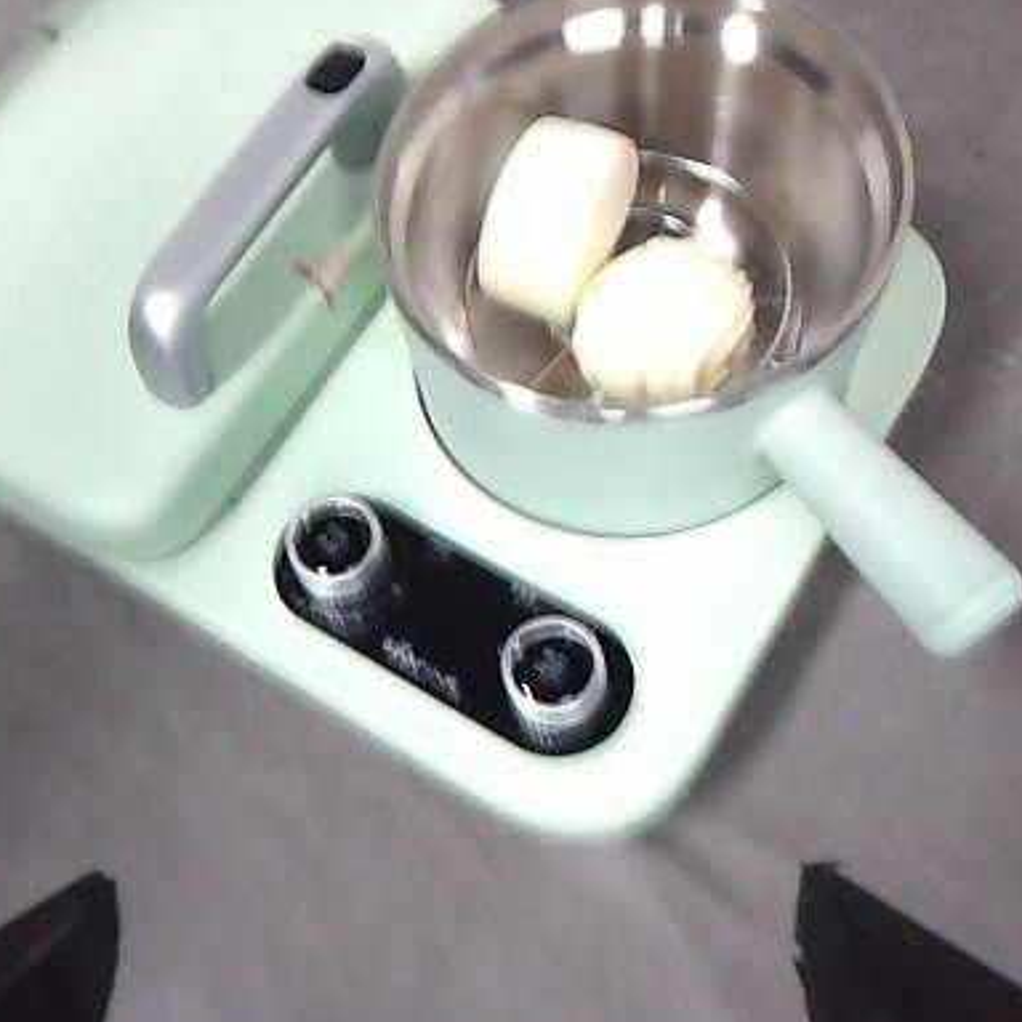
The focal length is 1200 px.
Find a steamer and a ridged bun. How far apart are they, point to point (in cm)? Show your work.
Steamer: at (626, 459), depth ≈ 35.3 cm
Ridged bun: at (661, 312), depth ≈ 35.9 cm
Offset in the image plane ≈ 4.6 cm
Depth offset = 35.9 - 35.3 = 0.6 cm
Distance = √(offset in the image plane² + depth offset²) = √(4.6² + 0.6²) = 4.6 cm
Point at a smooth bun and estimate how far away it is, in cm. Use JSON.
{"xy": [546, 216], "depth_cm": 36.9}
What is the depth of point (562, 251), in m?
0.371
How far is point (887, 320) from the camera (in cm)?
42.3
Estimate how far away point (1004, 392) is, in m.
0.470
